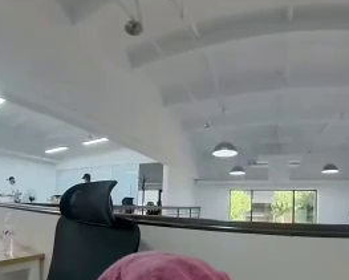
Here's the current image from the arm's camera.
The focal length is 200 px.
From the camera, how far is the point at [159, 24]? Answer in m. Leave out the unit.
3.09
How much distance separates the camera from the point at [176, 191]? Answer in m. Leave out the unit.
5.92
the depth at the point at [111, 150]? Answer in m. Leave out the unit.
5.86
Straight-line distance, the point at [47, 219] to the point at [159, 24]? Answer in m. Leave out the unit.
3.17
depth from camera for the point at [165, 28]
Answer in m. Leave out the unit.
3.17
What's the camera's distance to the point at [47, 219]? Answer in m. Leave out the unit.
0.89
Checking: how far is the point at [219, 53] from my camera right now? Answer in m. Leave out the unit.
3.63
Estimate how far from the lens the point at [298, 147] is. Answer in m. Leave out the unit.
5.50
